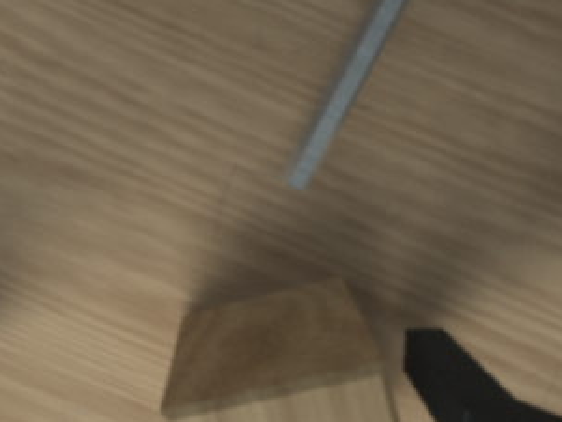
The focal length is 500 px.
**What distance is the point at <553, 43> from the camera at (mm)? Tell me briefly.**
From the viewpoint of this photo, the point at <553, 43> is 108mm away.

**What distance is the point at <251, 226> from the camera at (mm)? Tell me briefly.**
From the viewpoint of this photo, the point at <251, 226> is 113mm away.

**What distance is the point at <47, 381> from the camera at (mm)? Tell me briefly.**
From the viewpoint of this photo, the point at <47, 381> is 119mm away.

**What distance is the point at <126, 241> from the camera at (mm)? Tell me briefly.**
From the viewpoint of this photo, the point at <126, 241> is 111mm away.

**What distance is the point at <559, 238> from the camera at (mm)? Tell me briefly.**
From the viewpoint of this photo, the point at <559, 238> is 119mm away.

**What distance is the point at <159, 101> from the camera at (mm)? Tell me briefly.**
From the viewpoint of this photo, the point at <159, 101> is 104mm away.

